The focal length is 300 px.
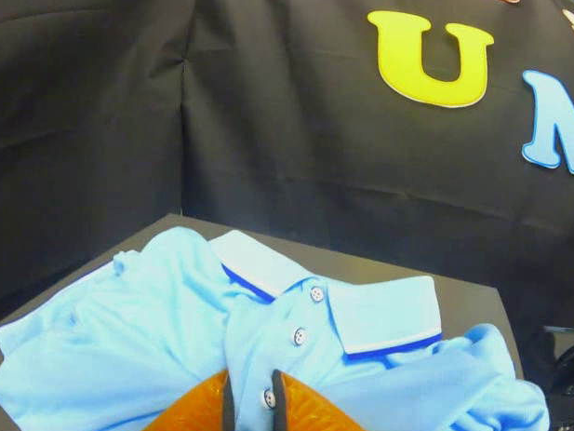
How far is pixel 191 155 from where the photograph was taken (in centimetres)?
76.1

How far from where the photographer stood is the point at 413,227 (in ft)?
2.348

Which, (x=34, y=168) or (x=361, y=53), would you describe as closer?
(x=34, y=168)

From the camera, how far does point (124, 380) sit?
0.361 ft

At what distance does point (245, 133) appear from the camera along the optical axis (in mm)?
734

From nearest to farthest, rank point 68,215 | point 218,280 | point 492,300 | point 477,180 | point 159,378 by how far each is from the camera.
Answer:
point 159,378 → point 218,280 → point 492,300 → point 68,215 → point 477,180

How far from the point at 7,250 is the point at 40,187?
0.171 metres

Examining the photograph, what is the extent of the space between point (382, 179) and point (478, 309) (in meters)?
0.516

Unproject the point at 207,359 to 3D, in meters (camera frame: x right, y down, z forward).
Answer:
(-0.040, 0.085, 0.137)

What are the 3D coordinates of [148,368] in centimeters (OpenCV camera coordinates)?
(-6.9, 8.5, 12.2)

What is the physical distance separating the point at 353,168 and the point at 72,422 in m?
0.736

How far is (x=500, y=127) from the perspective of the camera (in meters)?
0.576

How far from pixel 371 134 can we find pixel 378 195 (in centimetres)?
17.2

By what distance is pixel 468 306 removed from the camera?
9.63 inches

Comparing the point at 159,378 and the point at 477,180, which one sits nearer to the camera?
the point at 159,378

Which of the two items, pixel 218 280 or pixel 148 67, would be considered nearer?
pixel 218 280

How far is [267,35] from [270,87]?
0.558 feet

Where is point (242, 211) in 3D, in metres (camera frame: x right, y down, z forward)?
(-0.118, -0.013, 0.808)

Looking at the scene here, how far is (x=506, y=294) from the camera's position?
25.19 inches

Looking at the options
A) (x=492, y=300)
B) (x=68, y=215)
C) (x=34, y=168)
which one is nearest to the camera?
(x=492, y=300)

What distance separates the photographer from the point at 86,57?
469mm

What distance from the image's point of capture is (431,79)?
2.018 feet

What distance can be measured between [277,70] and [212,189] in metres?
0.395
